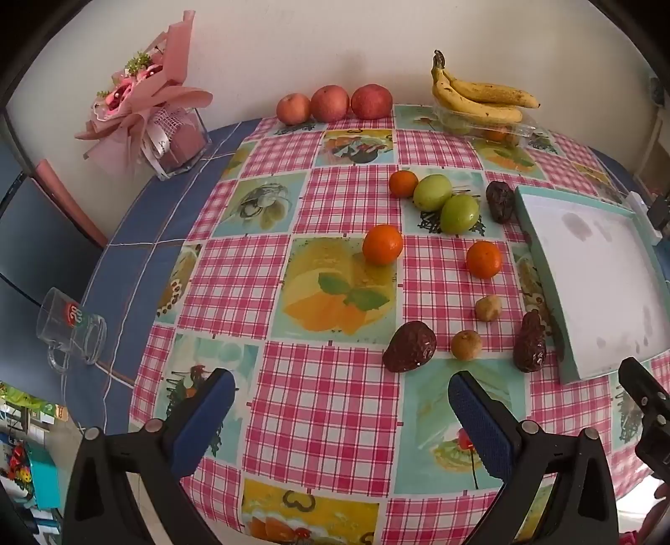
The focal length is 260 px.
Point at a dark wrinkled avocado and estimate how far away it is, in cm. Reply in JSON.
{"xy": [413, 345], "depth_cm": 18.3}
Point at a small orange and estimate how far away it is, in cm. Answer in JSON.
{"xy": [382, 245], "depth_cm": 22.3}
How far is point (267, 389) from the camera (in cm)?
20.8
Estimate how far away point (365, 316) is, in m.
0.228
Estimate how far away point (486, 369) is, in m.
0.188
